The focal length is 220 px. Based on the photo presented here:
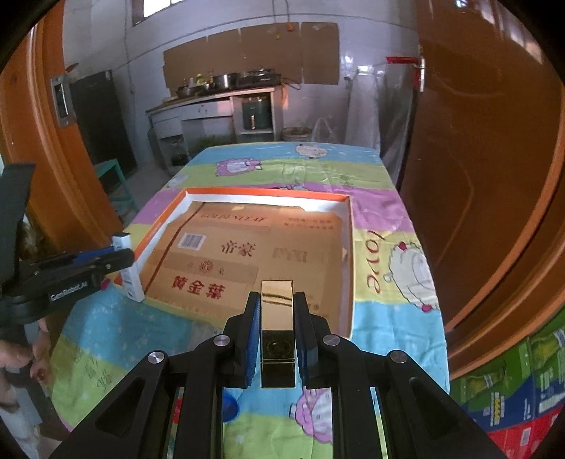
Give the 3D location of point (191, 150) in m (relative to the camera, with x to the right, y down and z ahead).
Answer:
(-0.827, -0.864, 1.814)

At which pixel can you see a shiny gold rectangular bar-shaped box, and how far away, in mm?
(277, 318), 97 mm

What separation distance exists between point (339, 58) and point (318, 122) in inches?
37.60

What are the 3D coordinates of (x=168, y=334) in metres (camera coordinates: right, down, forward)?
(-0.128, 0.108, 0.215)

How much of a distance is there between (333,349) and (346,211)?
0.922ft

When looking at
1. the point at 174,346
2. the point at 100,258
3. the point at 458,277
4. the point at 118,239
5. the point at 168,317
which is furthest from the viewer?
the point at 458,277

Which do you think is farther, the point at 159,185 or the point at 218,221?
the point at 159,185

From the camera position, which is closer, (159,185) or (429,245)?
(429,245)

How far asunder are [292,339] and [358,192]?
360mm

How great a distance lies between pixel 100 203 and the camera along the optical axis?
302mm

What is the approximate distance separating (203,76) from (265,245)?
2.266 m

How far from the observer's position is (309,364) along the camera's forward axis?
0.064 metres

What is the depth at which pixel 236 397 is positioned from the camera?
166mm

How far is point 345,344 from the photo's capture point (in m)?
0.070

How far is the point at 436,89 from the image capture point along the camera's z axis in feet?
1.667

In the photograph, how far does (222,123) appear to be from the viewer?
1.737 meters

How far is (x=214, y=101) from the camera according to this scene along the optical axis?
1403 mm

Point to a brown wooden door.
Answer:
(476, 177)

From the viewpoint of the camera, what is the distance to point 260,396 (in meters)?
0.165
